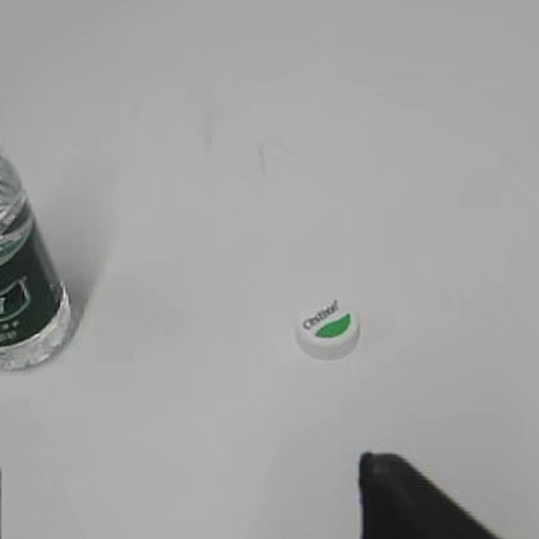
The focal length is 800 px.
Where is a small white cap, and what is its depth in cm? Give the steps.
Pixel: (331, 328)
Edges: (298, 341), (358, 321)
Apparent span = sqrt((358 - 298)^2 + (341 - 321)^2) = 63 px
Real span: about 3.1 cm
Depth = focal length * real span / apparent span = 800 * 3.1 / 63 = 39.4 cm
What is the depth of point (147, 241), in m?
0.452
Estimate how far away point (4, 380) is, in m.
0.407
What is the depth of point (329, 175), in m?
0.467
